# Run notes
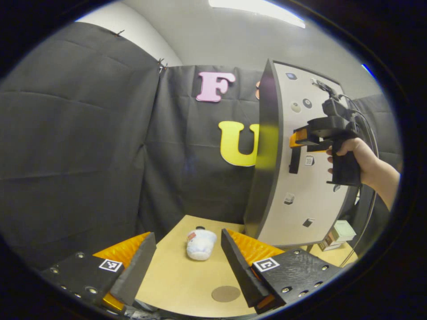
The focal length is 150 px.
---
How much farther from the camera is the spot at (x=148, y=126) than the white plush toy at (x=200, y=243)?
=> The gap is 44.1 centimeters.
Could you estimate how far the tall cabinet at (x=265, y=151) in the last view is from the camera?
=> Close to 57.1 centimeters.
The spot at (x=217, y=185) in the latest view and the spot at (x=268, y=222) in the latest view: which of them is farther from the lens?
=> I think the spot at (x=217, y=185) in the latest view.
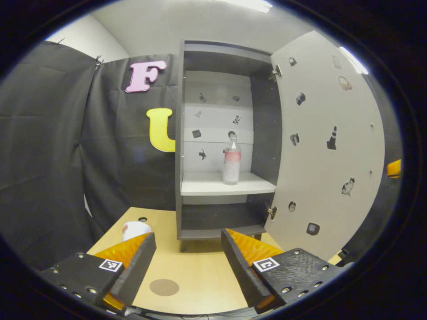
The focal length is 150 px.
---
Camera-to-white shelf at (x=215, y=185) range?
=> It's about 53.7 centimeters away.
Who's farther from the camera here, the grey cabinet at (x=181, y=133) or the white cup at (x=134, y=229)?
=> The white cup is deeper.
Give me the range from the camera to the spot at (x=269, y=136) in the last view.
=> I'd estimate 56.8 centimeters.
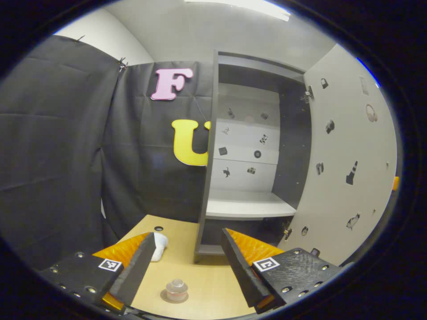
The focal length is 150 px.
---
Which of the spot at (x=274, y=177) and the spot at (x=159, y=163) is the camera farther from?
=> The spot at (x=159, y=163), by depth.
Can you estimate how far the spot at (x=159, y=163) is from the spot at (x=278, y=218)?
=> Just about 76.8 centimeters.
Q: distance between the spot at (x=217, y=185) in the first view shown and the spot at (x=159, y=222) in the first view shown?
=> Best guess: 57.0 centimeters.
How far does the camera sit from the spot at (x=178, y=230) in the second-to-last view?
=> I'd say 44.7 centimeters.
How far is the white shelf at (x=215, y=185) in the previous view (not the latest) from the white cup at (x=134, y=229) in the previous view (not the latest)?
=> Around 41.4 centimeters.
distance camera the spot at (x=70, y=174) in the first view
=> I'd say 40.5 centimeters.
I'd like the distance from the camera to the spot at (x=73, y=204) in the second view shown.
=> Approximately 52.8 centimeters.
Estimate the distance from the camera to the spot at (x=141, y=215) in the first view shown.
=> It's roughly 92.4 centimeters from the lens.
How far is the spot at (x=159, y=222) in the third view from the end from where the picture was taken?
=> Around 94.3 centimeters.
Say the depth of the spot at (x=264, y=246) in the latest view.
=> I'd say 10.0 centimeters.
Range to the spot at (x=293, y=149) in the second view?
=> Depth: 40.4 centimeters.
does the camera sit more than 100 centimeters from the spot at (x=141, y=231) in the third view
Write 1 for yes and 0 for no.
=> 0
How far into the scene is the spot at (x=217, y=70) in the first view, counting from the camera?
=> 96.5 centimeters or so.
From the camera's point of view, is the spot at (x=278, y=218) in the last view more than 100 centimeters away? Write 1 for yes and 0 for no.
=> 0
